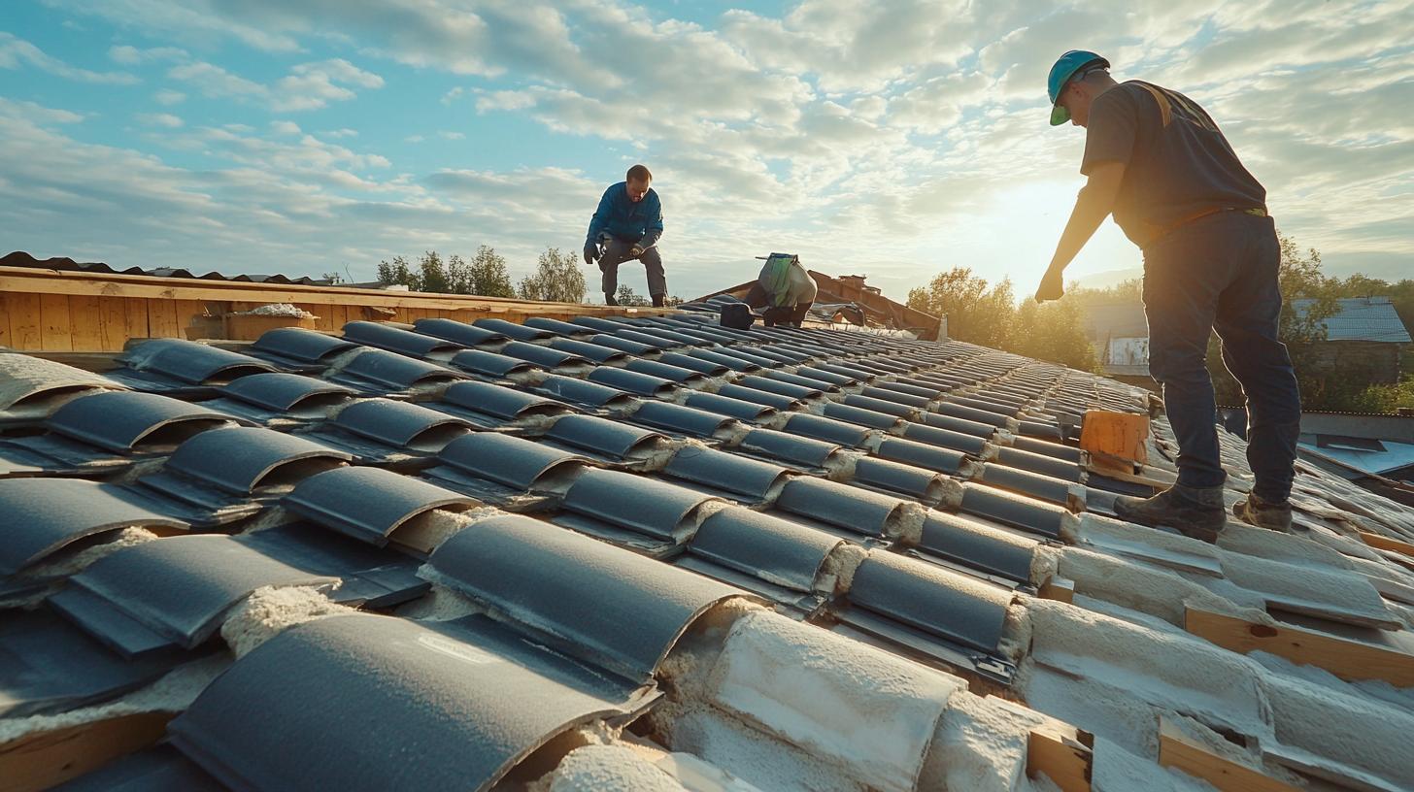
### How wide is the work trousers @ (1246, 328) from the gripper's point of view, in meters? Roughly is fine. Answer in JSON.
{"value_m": 0.4}

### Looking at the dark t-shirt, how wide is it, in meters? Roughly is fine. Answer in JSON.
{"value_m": 0.5}

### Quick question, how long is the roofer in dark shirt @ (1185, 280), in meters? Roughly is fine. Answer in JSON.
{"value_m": 1.6}

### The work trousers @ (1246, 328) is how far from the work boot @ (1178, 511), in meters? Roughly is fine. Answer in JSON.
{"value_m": 0.7}

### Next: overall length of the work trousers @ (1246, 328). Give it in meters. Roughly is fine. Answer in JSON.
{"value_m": 1.0}

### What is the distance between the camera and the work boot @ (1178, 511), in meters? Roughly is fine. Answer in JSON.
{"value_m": 2.4}

